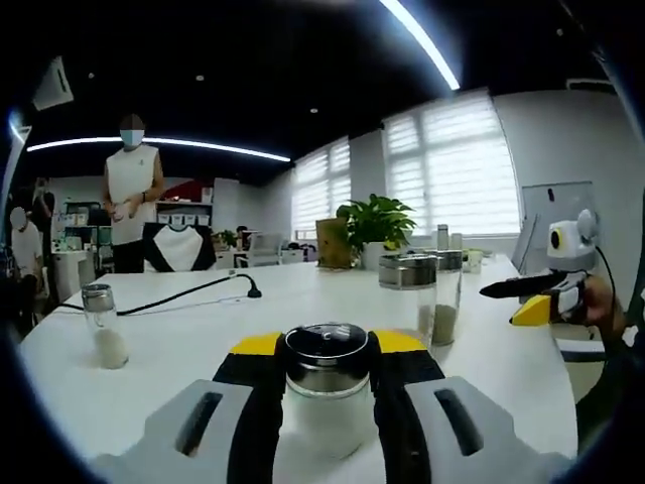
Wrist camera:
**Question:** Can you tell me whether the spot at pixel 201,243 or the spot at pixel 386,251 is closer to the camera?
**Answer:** The spot at pixel 386,251.

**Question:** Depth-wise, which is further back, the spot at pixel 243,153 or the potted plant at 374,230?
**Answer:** The spot at pixel 243,153.

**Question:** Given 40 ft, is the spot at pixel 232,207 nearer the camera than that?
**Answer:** Yes.

